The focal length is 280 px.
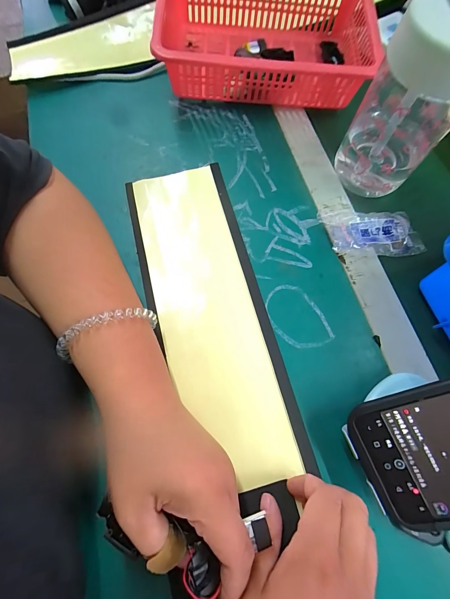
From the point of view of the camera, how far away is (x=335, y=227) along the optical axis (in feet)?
0.95

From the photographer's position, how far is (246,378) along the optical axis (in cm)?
27.4

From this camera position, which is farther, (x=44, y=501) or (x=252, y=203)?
(x=252, y=203)

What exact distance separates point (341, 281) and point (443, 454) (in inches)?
6.12

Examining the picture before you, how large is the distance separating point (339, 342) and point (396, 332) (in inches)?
2.21

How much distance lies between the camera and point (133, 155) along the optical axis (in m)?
0.33

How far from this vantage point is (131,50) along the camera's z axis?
1.257ft

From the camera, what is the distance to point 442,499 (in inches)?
7.09

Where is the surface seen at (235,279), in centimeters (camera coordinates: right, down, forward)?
(1.2, -2.3, 31.1)

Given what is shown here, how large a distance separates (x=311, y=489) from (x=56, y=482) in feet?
0.55

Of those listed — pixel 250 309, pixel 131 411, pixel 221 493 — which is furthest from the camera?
pixel 250 309

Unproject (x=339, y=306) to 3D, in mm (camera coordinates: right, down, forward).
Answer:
(111, 7, 270)

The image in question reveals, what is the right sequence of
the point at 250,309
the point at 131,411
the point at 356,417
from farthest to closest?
the point at 250,309, the point at 356,417, the point at 131,411

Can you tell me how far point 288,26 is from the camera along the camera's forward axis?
0.40m

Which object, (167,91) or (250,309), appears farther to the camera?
(167,91)

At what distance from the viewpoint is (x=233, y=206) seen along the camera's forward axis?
0.31m

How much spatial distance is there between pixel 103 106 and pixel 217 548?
459 millimetres

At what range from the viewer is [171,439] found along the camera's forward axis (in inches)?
6.93

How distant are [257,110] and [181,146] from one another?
11.4 cm

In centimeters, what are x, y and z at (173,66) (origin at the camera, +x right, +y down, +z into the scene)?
(-5.5, -24.8, 29.6)

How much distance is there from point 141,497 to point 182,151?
0.33m

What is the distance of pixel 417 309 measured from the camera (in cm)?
28.3

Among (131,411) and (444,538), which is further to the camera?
(444,538)
